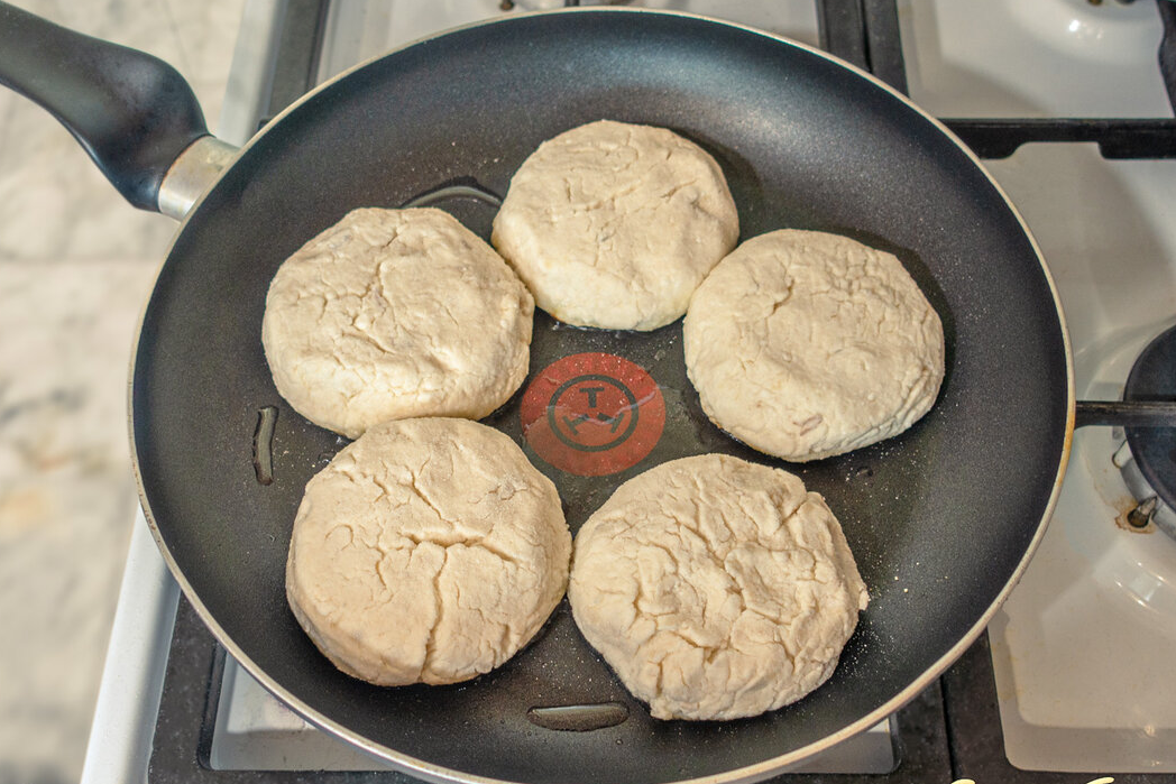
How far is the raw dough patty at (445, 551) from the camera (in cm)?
39.0
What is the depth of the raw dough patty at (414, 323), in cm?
42.0
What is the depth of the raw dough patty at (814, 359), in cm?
41.8
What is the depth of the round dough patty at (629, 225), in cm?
43.7
